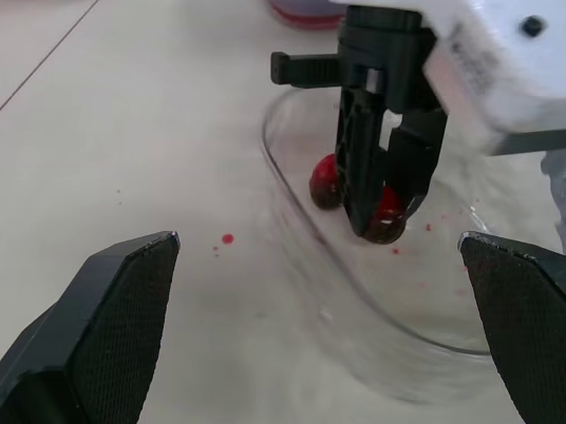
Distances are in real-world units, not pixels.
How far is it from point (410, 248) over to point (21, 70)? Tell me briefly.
Point (410, 248) and point (21, 70) sit about 13.1 inches from each other.
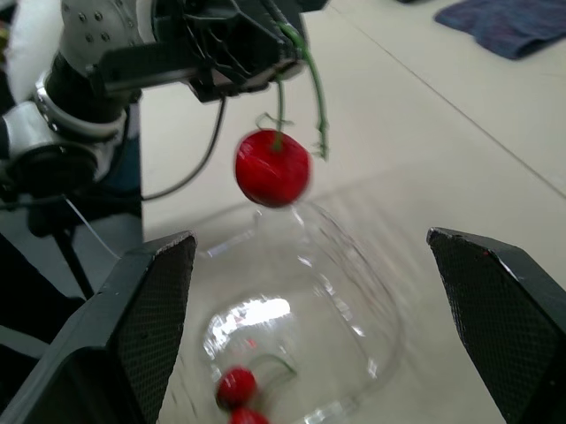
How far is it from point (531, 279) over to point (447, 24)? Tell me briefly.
Point (531, 279) and point (447, 24) sit about 22.7 inches from each other.
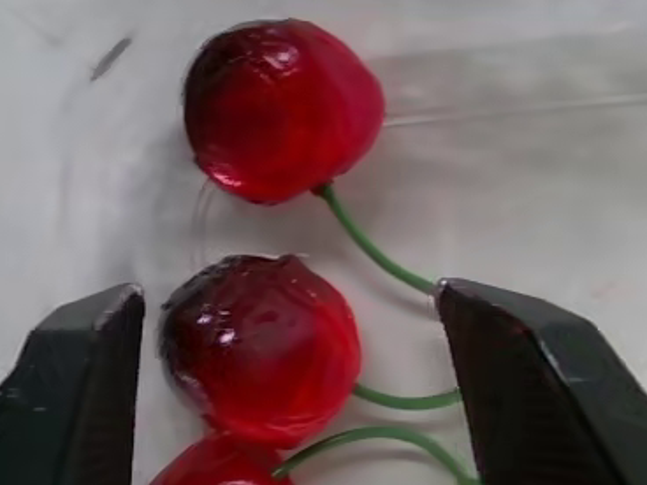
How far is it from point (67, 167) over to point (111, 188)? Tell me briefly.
Point (67, 167) and point (111, 188) sit about 0.4 inches from each other.
